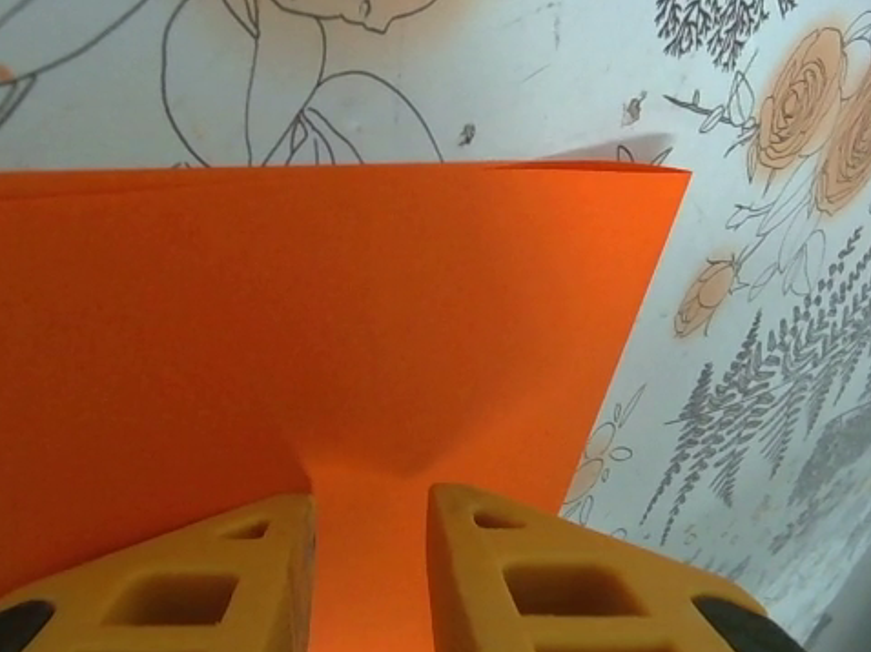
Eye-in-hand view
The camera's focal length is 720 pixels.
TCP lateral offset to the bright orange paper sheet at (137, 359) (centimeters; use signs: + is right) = -2
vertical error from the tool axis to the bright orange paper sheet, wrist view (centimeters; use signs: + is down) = -3
